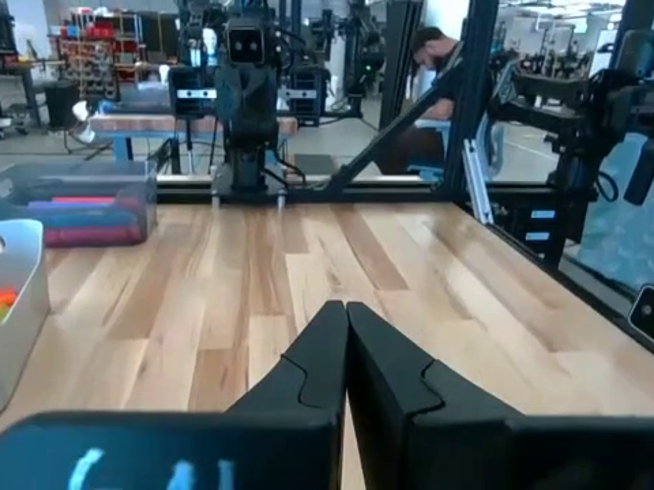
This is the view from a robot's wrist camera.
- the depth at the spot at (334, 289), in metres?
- Approx. 0.470 metres.
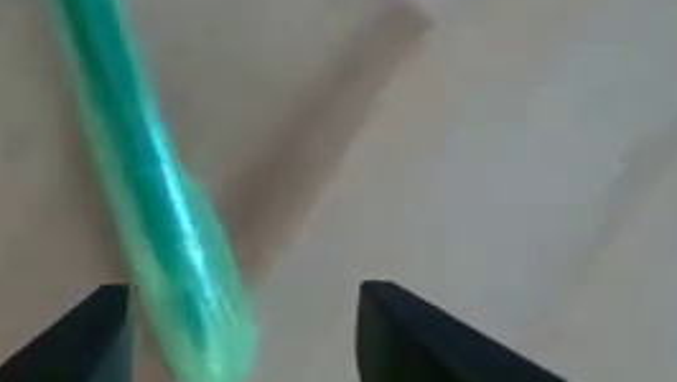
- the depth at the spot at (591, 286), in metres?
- Approx. 0.144 metres.
